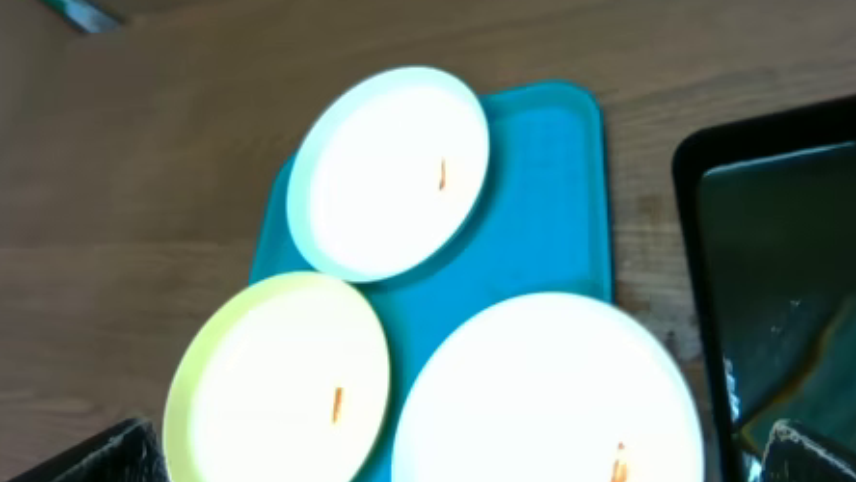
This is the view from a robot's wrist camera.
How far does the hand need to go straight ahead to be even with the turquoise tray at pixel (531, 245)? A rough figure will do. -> 13 inches.
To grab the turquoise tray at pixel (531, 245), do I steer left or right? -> Right.
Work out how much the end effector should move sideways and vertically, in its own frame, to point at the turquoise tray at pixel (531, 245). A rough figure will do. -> Right: 2 inches, down: 5 inches.
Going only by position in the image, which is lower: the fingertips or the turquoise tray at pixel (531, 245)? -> The fingertips.
